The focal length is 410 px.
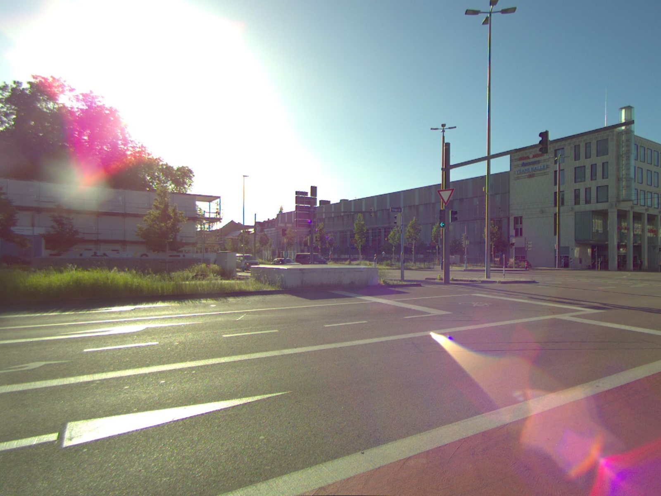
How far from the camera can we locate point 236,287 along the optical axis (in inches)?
505

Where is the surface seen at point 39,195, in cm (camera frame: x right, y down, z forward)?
(-2866, -498, 4129)

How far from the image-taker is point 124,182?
174ft

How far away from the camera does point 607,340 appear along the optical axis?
6479mm

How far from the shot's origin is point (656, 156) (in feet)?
227

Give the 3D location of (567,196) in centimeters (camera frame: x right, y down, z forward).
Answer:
(3954, -816, 6635)

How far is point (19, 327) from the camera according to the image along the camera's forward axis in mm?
7074

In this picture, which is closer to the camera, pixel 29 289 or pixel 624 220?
pixel 29 289

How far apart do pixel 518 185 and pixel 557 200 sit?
763 centimetres

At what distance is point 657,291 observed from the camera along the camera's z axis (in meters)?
14.6

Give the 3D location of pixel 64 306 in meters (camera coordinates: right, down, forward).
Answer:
(-5.88, 1.26, 9.24)

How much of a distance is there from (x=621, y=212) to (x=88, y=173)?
8166 cm

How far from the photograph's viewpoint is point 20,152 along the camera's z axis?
2170 inches

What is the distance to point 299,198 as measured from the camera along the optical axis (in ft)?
116

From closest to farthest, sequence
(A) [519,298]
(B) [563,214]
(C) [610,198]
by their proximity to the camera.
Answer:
(A) [519,298]
(C) [610,198]
(B) [563,214]

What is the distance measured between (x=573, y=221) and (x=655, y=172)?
19.2 metres

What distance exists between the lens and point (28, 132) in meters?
47.9

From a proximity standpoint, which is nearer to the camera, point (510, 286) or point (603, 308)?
point (603, 308)

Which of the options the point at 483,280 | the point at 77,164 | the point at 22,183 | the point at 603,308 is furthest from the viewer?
the point at 77,164

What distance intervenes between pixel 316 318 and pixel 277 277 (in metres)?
6.40

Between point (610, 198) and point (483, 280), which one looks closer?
point (483, 280)

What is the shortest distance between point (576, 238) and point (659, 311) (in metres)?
64.7

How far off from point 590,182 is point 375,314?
69.1 meters
